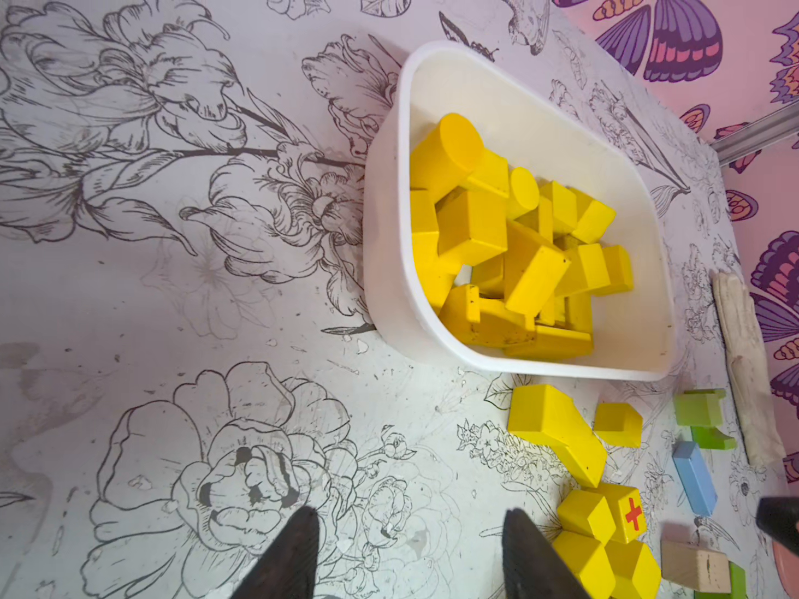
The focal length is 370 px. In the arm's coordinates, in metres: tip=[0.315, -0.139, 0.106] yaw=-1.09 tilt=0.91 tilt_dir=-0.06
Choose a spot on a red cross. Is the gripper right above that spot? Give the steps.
Red cross: pixel (631, 515)
Spot straight below the gripper: (299, 486)
Gap right in the image ≈ 0.233 m
Gap up in the image ≈ -0.031 m
Image right, in the arm's axes = (cos(yaw), sin(yaw)) = (cos(-1.09), sin(-1.09)) = (0.462, -0.887)
Image up, in the arm's axes = (-sin(yaw), cos(yaw)) = (0.887, 0.462)
Move = gap right × image right + gap up × image up = 0.233 × (0.462, -0.887) + (-0.031) × (0.887, 0.462) = (0.080, -0.221) m
Target = tip + move = (0.315, -0.139) + (0.080, -0.221) = (0.395, -0.360) m
Distance to move = √(0.080² + (-0.221)²) = 0.235 m
Lined up (within 0.02 m)? 0.235 ≥ 0.02, so no
